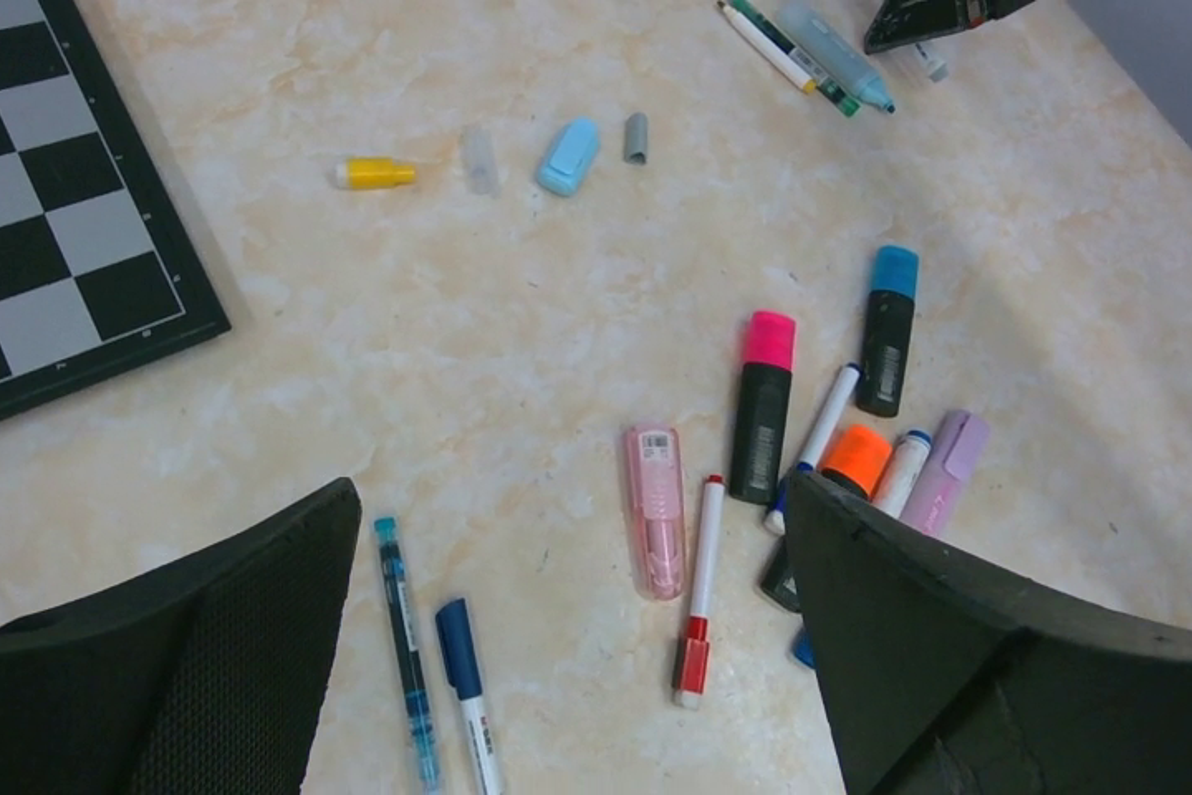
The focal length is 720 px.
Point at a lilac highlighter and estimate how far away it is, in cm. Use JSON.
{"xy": [961, 438], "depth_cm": 39.2}
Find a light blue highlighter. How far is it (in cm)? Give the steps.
Position in the image: (571, 153)
Endpoints: (550, 191), (591, 121)
Span in pixels = sqrt((591 - 550)**2 + (191 - 121)**2) = 81 px
Physical span ~ 4.8 cm
Depth = focal length * physical span / span in pixels = 720 * 4.8 / 81 = 42.7 cm
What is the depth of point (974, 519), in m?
0.40
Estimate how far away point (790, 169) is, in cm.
45.2
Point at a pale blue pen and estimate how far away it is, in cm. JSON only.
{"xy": [391, 558], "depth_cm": 32.0}
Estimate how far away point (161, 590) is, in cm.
8.7
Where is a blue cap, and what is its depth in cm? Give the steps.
Position in the image: (454, 628)
Endpoints: (449, 604), (467, 700)
Span in pixels = sqrt((467 - 449)**2 + (700 - 604)**2) = 98 px
Physical span ~ 4.1 cm
Depth = focal length * physical span / span in pixels = 720 * 4.1 / 98 = 30.1 cm
